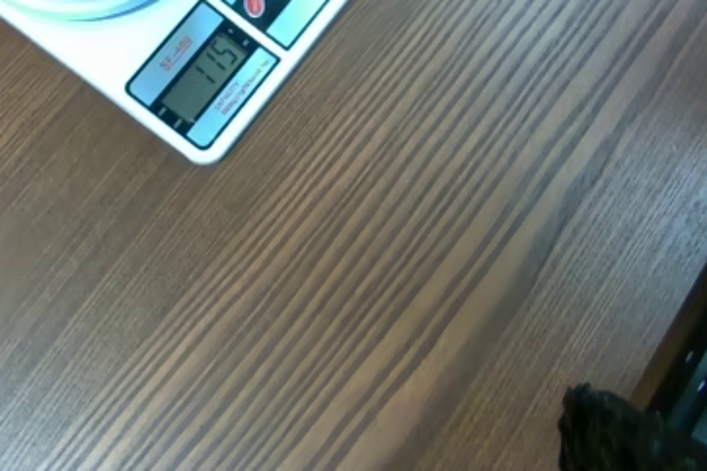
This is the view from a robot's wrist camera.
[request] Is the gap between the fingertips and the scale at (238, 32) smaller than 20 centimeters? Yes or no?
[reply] No
